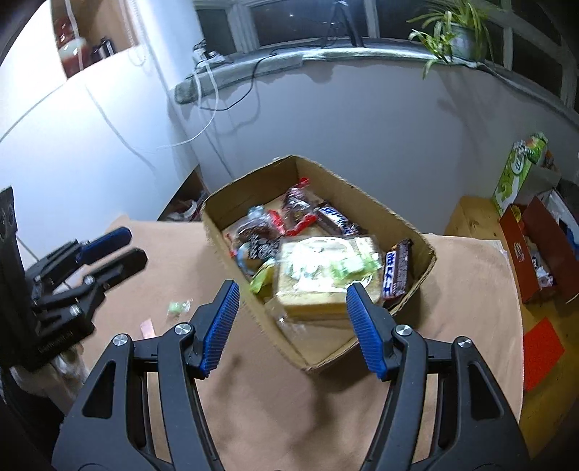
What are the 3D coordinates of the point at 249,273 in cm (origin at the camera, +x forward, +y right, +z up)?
(26.8, -5.1, -5.4)

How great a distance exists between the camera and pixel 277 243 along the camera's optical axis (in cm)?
27.0

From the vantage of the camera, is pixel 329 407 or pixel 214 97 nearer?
pixel 329 407

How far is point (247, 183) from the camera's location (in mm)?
323

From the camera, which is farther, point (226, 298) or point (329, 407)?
point (329, 407)

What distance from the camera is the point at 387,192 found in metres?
0.686

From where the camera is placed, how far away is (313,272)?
222 millimetres

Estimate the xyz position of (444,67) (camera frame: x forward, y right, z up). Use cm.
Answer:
(33.5, 37.5, 39.2)

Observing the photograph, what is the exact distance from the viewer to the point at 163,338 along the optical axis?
64mm

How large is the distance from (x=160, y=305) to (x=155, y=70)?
690 mm

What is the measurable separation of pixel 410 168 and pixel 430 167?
6.9cm

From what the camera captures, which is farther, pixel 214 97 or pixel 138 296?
pixel 214 97

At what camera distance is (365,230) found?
0.899 feet

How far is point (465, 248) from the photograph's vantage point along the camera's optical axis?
235mm

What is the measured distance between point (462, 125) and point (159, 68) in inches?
36.43

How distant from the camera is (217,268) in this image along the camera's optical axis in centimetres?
29.5

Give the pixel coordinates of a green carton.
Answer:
(518, 170)

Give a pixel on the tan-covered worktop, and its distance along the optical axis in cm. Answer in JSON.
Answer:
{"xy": [297, 409], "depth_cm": 16.6}

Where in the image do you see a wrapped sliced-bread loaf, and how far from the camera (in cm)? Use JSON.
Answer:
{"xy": [318, 279], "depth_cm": 21.5}

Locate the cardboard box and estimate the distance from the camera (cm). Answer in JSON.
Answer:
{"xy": [394, 217], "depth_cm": 22.0}

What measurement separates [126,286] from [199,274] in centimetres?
15.9
